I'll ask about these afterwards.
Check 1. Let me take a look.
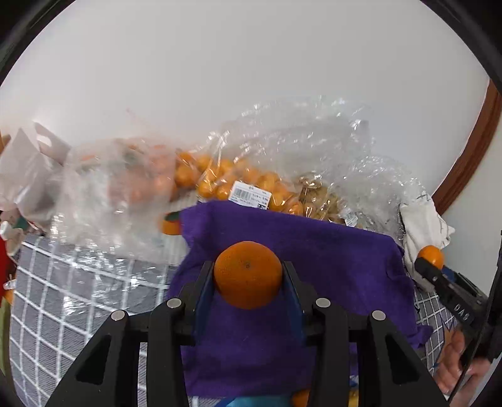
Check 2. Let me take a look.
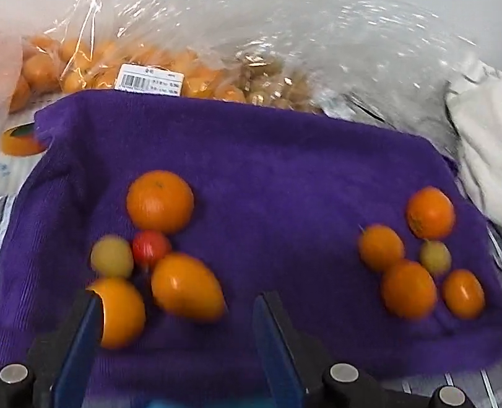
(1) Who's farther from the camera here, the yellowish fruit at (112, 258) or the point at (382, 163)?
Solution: point at (382, 163)
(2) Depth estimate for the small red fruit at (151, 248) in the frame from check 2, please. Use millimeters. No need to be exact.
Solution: 209
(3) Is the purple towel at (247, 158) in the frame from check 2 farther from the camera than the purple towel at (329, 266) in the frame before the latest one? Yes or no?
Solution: Yes.
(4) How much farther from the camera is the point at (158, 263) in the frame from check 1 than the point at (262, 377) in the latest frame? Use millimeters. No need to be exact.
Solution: 35
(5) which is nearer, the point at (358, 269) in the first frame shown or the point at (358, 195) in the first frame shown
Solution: point at (358, 269) in the first frame shown
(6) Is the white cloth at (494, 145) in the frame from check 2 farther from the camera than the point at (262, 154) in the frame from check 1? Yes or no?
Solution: Yes.
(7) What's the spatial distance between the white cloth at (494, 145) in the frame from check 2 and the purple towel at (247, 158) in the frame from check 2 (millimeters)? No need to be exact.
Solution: 278
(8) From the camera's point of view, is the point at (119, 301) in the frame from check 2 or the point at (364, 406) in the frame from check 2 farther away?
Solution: point at (119, 301) in the frame from check 2
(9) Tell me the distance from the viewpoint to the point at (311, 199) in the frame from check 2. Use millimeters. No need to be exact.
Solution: 297
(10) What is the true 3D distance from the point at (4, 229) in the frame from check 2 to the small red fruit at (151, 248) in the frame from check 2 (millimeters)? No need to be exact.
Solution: 97
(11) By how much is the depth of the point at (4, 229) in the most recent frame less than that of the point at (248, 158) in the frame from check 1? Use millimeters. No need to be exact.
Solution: 81
